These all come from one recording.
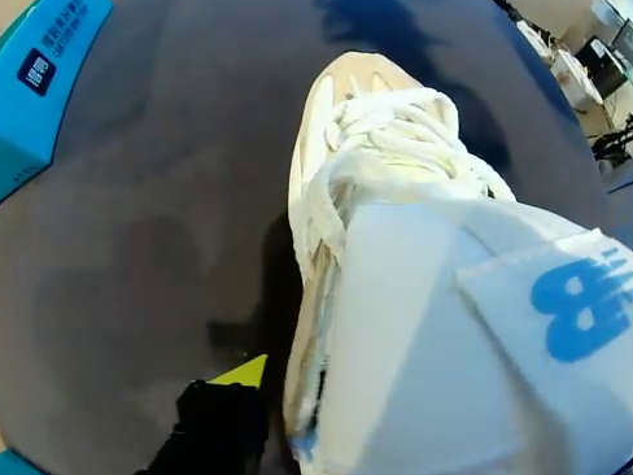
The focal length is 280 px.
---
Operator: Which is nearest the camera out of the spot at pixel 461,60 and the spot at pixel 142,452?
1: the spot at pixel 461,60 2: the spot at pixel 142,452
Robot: 2: the spot at pixel 142,452
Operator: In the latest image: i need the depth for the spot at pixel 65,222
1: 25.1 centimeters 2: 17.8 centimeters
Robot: 2: 17.8 centimeters
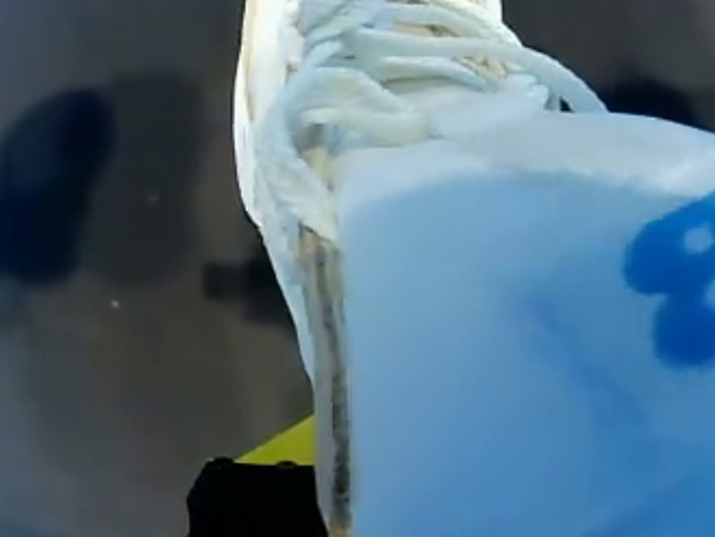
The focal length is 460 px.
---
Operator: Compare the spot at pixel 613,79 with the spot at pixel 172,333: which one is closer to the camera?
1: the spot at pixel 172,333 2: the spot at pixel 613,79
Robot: 2: the spot at pixel 613,79
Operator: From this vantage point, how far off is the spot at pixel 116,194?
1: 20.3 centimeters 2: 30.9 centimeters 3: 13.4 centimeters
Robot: 1: 20.3 centimeters
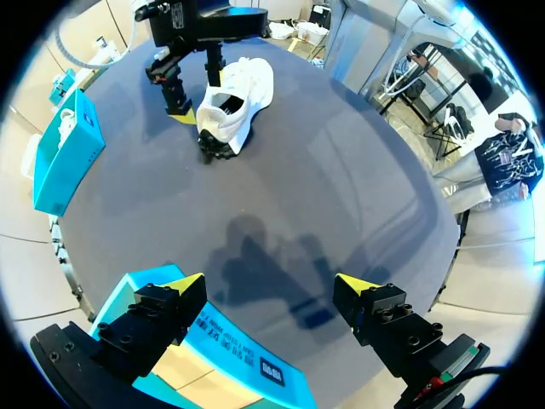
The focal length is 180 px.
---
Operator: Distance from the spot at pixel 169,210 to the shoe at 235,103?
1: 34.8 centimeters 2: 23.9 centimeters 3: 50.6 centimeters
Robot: 2: 23.9 centimeters
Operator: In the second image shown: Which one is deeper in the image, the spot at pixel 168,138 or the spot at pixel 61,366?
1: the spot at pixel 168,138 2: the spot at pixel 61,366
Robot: 2: the spot at pixel 61,366
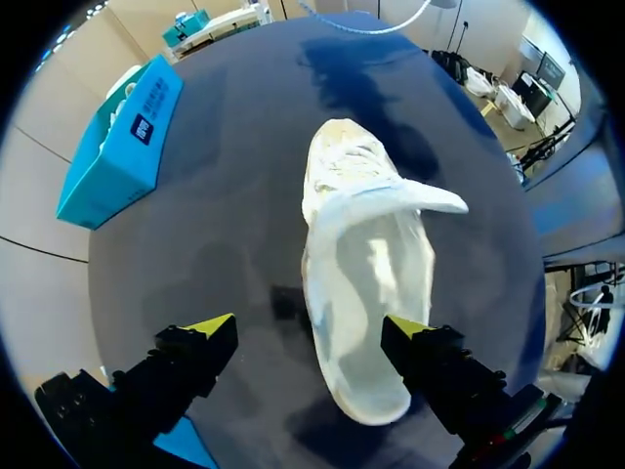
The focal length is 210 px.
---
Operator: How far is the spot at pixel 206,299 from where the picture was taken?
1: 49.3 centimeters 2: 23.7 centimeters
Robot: 2: 23.7 centimeters
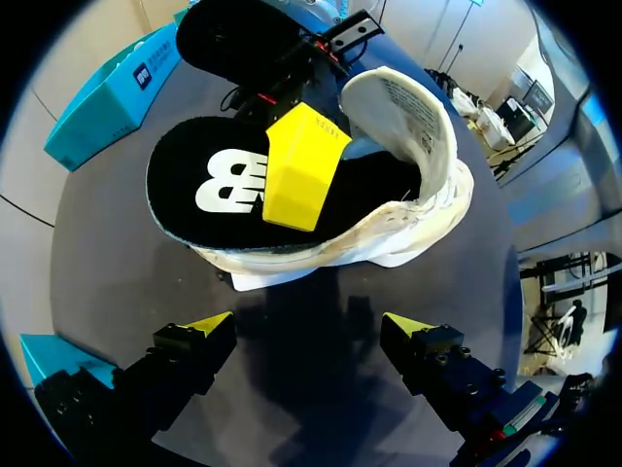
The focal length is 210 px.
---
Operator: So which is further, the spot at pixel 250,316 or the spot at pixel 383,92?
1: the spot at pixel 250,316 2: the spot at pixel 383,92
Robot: 1: the spot at pixel 250,316
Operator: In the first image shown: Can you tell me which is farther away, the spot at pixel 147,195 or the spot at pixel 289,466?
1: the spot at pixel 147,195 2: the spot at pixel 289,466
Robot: 1: the spot at pixel 147,195
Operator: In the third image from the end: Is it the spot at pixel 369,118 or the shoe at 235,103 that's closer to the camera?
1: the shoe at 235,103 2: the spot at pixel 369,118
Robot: 1: the shoe at 235,103
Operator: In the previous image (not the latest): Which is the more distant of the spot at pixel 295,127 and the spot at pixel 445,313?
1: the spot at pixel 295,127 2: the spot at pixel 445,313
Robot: 1: the spot at pixel 295,127
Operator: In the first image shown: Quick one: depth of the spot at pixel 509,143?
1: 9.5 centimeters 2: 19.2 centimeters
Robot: 2: 19.2 centimeters
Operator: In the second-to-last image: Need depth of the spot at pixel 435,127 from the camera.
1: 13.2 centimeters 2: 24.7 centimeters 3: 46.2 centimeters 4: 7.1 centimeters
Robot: 2: 24.7 centimeters
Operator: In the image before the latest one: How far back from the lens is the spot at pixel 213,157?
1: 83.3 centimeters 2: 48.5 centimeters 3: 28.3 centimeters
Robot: 3: 28.3 centimeters
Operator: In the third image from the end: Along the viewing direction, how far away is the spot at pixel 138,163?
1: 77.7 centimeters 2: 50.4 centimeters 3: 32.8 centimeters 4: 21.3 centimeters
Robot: 3: 32.8 centimeters
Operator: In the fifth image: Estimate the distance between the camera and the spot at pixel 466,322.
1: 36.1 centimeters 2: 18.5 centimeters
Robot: 2: 18.5 centimeters
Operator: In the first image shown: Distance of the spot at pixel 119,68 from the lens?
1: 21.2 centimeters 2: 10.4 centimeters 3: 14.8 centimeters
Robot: 1: 21.2 centimeters
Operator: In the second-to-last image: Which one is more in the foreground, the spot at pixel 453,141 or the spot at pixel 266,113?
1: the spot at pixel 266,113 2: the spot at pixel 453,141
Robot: 2: the spot at pixel 453,141
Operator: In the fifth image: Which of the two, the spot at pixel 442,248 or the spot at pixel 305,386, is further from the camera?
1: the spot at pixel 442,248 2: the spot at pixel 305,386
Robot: 1: the spot at pixel 442,248
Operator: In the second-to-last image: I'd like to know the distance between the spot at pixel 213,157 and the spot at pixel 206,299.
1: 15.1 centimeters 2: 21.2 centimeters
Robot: 2: 21.2 centimeters
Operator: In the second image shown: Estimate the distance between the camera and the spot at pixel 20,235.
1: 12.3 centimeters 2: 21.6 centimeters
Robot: 2: 21.6 centimeters
